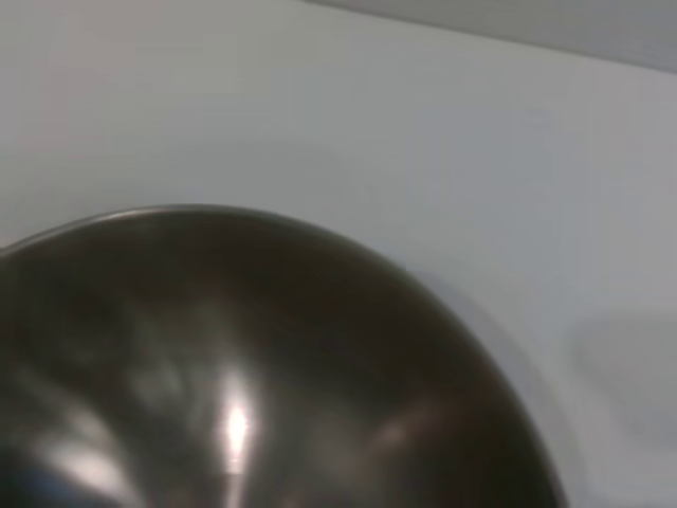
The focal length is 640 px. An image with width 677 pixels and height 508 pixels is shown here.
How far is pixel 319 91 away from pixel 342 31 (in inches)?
1.84

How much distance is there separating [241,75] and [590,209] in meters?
0.199

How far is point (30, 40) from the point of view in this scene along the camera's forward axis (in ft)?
1.230

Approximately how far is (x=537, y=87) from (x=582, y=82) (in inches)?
0.93

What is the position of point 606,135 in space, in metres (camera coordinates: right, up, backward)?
(0.132, 0.061, -0.328)

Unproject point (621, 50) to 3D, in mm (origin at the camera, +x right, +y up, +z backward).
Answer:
(149, 111, -350)

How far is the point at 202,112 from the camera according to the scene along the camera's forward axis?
348 mm

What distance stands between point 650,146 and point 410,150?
0.118 metres

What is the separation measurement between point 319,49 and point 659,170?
19.3 centimetres

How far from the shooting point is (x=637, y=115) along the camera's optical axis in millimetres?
333

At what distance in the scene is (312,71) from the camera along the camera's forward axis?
1.188ft

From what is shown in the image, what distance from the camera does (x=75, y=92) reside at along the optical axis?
0.354 meters

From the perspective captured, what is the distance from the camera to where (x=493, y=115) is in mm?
339

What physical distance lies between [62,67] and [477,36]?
234 millimetres

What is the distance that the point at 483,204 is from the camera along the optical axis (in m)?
0.313

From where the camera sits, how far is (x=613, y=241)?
0.983ft

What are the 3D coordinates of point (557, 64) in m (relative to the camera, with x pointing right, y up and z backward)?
(0.115, 0.104, -0.351)

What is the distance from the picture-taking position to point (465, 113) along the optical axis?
1.119ft
